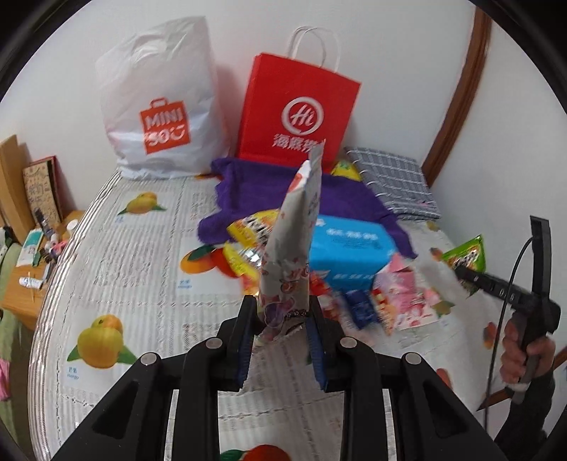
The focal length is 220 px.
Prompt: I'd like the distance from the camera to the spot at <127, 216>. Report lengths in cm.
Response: 28.1

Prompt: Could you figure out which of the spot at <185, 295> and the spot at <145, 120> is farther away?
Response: spot at <145, 120>

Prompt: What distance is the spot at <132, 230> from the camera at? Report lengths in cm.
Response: 26.5

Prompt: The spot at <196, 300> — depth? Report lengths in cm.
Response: 21.8

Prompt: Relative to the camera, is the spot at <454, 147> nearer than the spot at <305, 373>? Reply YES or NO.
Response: NO

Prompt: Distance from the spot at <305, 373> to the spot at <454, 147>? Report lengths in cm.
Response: 86.7

